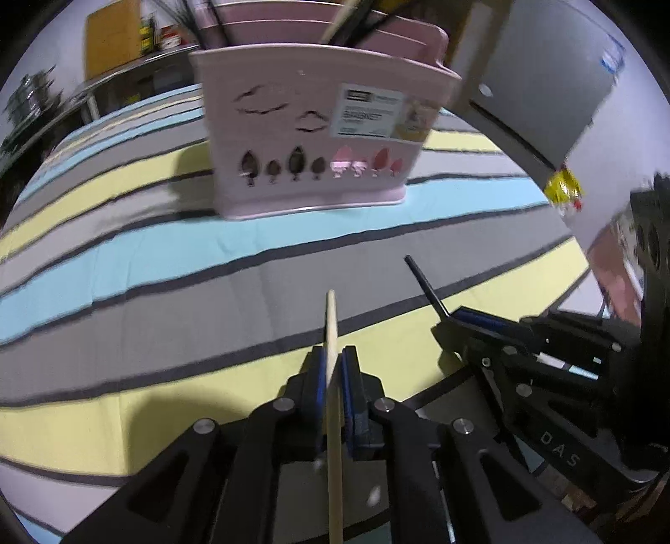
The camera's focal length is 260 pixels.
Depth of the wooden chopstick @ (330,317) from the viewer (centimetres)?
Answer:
Depth: 13.1 cm.
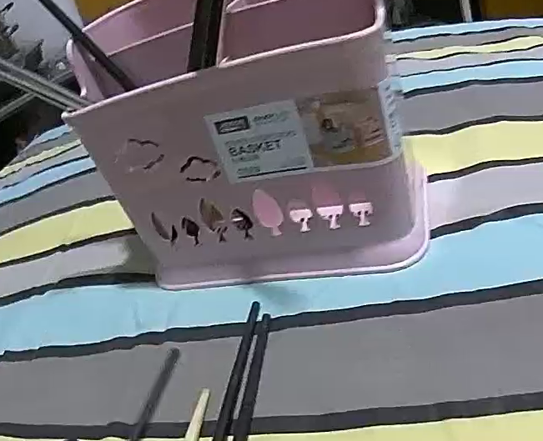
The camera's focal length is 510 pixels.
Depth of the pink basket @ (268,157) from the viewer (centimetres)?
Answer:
Depth: 21.5 cm.
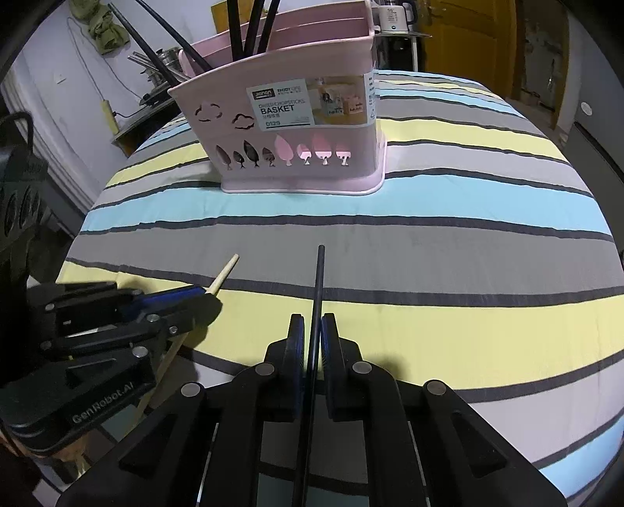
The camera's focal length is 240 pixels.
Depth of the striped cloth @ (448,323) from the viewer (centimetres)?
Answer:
Depth: 10.8 cm.
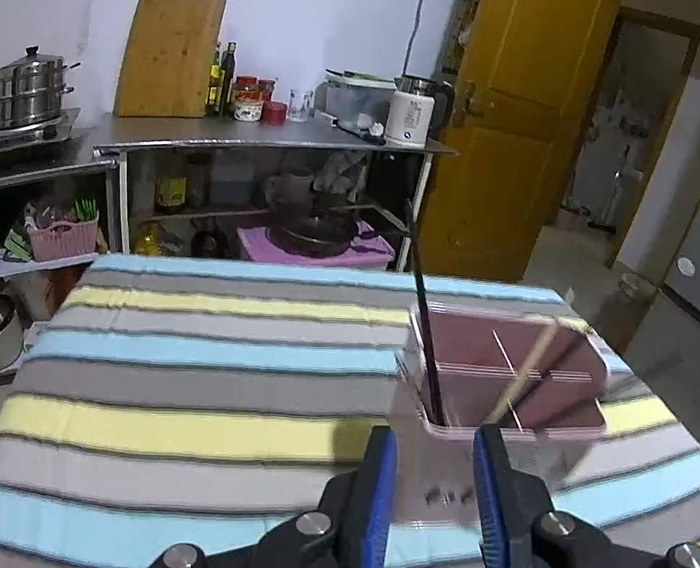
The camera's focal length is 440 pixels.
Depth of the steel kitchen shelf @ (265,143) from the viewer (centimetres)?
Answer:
Depth: 120.2 cm.
